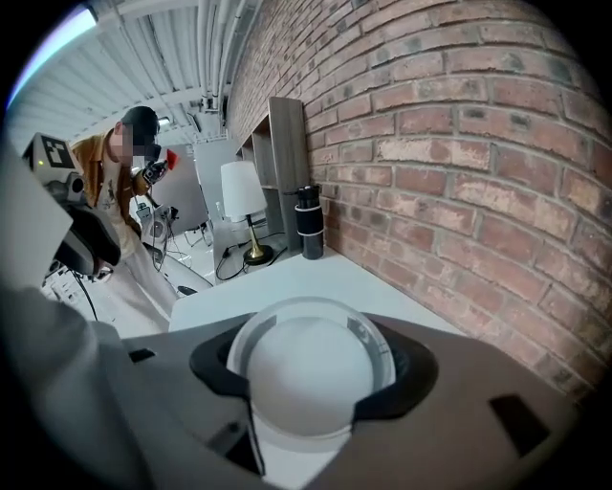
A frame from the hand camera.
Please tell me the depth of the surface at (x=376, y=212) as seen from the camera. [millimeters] It's about 354 millimeters away.
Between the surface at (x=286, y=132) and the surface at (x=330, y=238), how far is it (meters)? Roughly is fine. Best guess: 0.43 meters.
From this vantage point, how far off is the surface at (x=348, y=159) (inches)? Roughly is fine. It's about 14 inches away.
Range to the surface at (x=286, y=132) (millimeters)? Maybe 436 millimeters.
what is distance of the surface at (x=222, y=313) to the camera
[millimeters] Maybe 334 millimeters.
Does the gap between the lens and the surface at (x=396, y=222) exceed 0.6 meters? no
